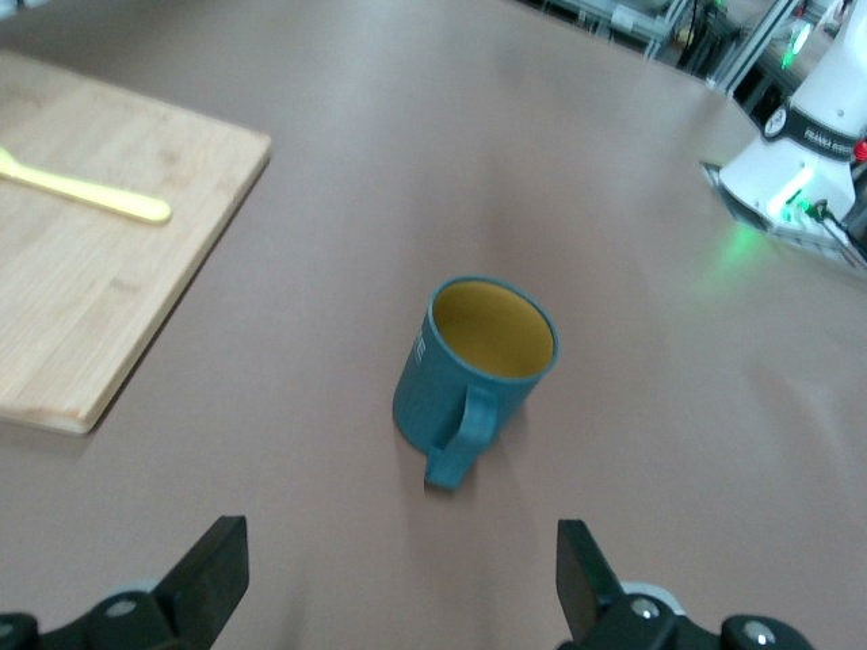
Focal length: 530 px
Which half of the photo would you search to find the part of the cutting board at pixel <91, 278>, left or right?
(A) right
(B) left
B
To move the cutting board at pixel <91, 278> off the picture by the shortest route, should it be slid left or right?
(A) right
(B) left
B
